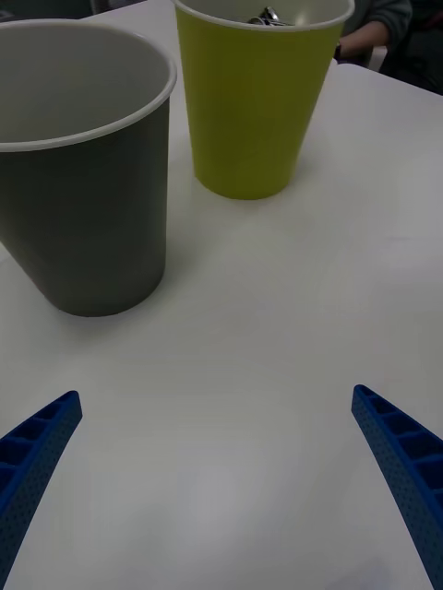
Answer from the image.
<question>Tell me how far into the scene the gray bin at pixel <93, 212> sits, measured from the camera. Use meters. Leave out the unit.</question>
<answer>0.284</answer>
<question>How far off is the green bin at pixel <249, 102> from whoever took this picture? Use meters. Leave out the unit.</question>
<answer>0.414</answer>
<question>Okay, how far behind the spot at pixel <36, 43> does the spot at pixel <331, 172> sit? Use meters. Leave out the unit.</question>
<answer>0.259</answer>
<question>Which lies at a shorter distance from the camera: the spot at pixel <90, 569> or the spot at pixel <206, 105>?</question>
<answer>spot at pixel <90, 569></answer>
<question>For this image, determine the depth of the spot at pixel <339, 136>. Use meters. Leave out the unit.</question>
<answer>0.657</answer>
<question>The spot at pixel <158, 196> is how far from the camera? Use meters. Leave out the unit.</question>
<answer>0.339</answer>
